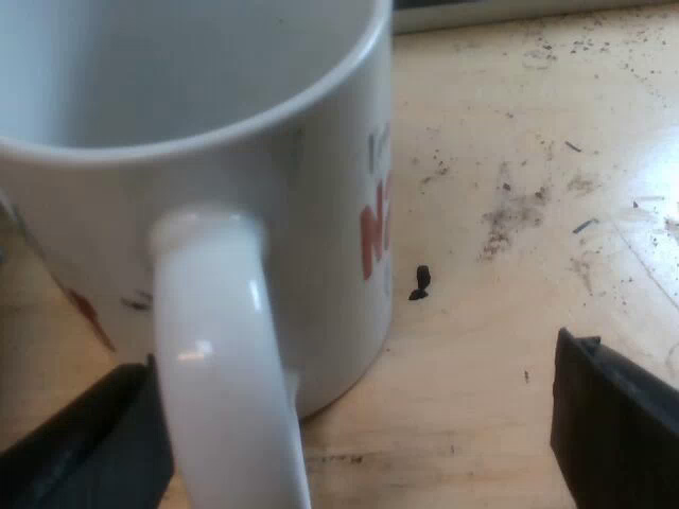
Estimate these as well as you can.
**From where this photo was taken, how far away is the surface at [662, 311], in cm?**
18.3

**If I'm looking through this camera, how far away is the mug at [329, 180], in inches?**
4.6

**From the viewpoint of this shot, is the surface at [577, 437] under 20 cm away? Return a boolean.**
true

